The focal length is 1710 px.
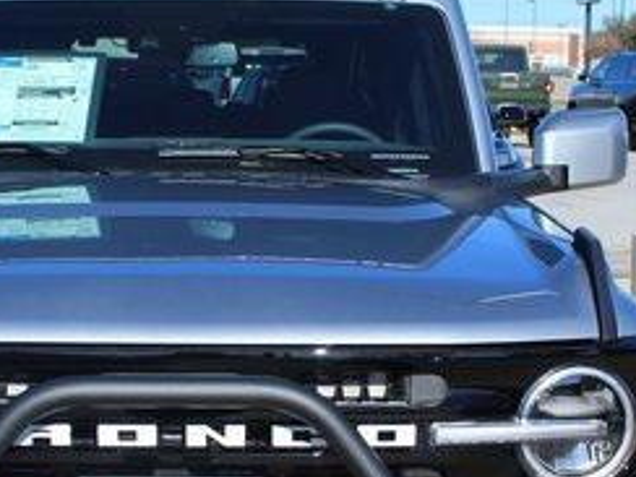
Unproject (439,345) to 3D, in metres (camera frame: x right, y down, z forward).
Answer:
(0.21, 0.19, 2.97)

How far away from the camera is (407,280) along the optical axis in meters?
3.13

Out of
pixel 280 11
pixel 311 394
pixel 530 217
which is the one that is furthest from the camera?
pixel 280 11

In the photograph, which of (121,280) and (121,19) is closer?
(121,280)

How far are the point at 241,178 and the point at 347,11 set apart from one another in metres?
0.81

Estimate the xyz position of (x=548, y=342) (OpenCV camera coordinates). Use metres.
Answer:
(0.41, 0.19, 3.06)

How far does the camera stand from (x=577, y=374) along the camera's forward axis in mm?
3089

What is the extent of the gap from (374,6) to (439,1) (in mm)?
178

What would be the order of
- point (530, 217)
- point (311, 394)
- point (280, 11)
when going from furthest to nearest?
point (280, 11), point (530, 217), point (311, 394)

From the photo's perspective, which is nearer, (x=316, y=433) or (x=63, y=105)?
(x=316, y=433)

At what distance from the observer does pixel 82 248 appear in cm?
325

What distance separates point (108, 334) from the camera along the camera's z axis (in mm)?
2913

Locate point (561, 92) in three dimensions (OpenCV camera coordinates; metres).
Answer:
(8.35, -5.00, 60.25)

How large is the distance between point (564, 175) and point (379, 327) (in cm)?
161

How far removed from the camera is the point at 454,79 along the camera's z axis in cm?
456

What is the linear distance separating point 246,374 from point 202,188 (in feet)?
3.50

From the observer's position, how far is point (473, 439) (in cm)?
299

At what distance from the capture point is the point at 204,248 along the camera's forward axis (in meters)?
3.26

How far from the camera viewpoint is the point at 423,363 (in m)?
2.99

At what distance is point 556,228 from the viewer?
3865 mm

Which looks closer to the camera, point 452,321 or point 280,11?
point 452,321

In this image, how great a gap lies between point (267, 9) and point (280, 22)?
0.05 meters

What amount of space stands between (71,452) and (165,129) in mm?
1612
